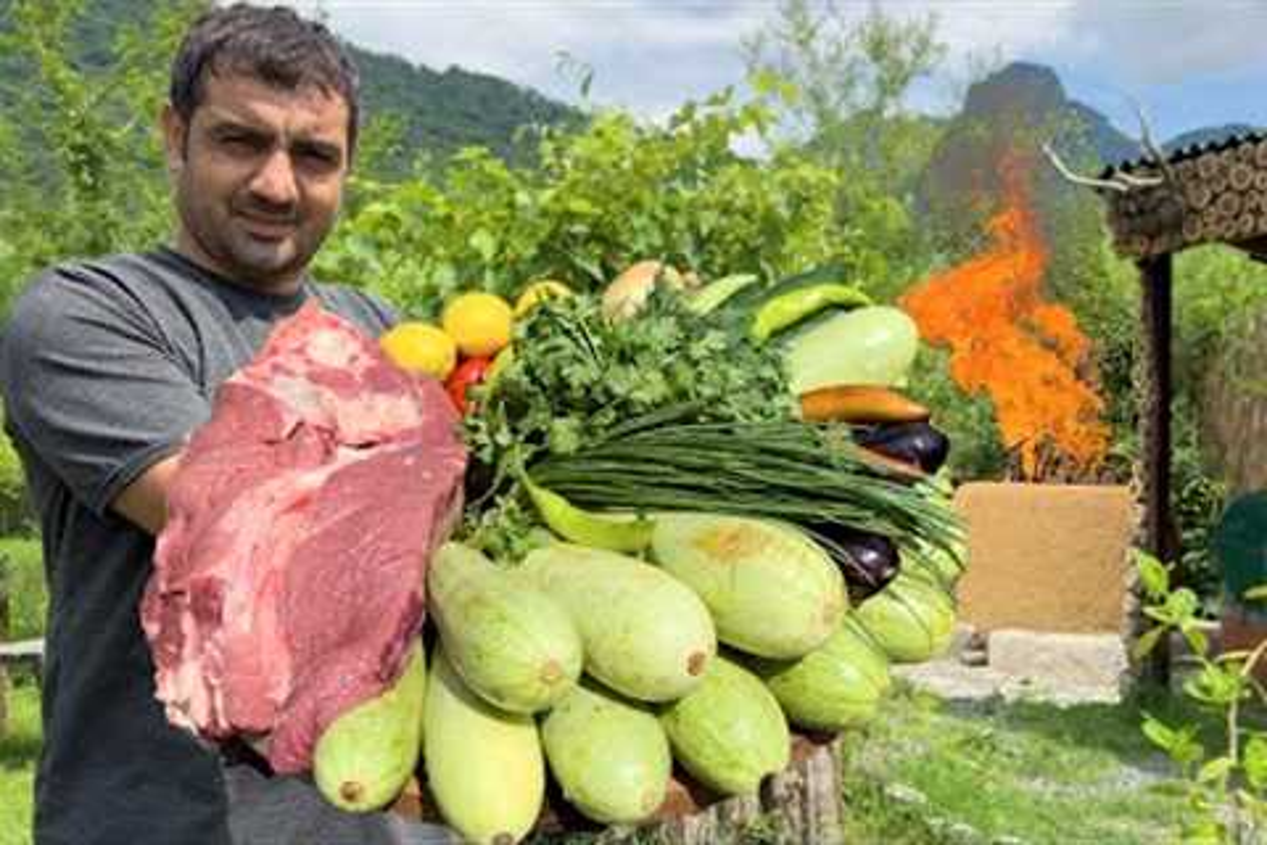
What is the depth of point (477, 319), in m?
2.00
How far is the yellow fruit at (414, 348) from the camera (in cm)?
195.8
